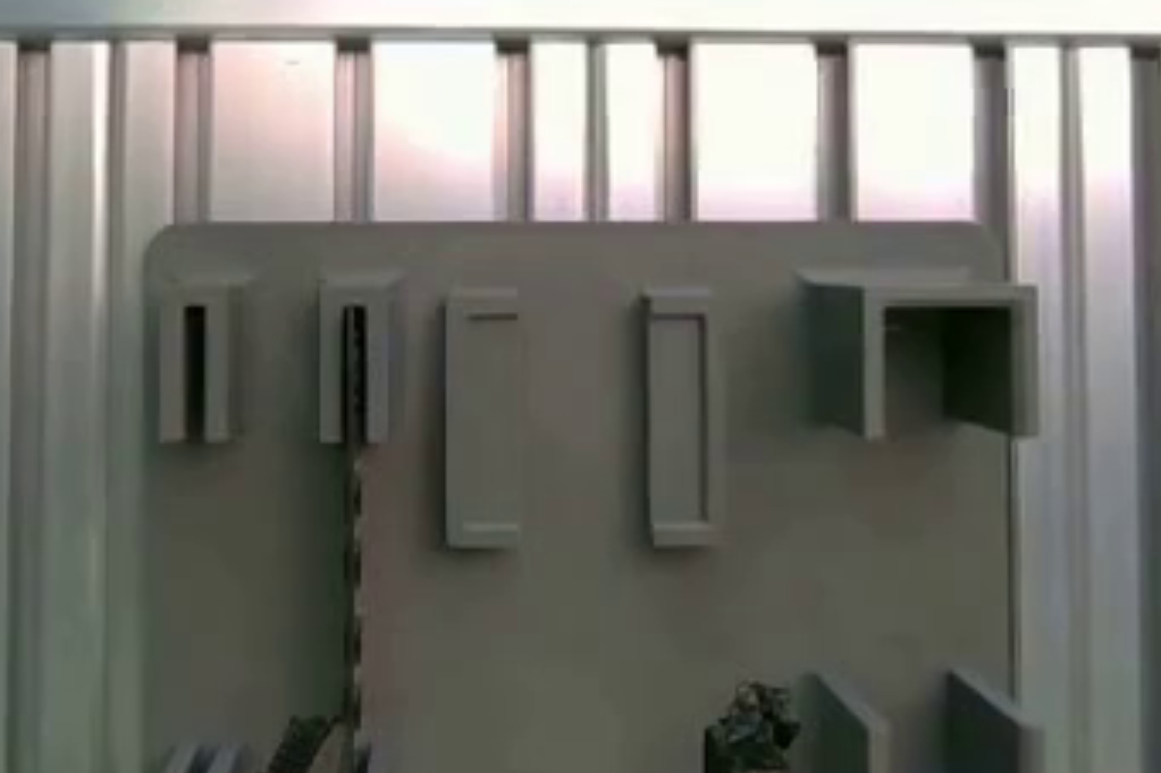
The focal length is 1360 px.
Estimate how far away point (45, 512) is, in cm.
33.0
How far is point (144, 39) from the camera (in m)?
0.335
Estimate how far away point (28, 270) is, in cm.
33.2
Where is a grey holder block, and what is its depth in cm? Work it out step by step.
Pixel: (924, 332)
Opposite edges: (808, 355), (1036, 355)
Apparent size = 1036 - 808 = 228 px
Physical size: about 5.0 cm
Distance from the camera = focal length * physical size / apparent size = 1360 * 5.0 / 228 = 29.8 cm
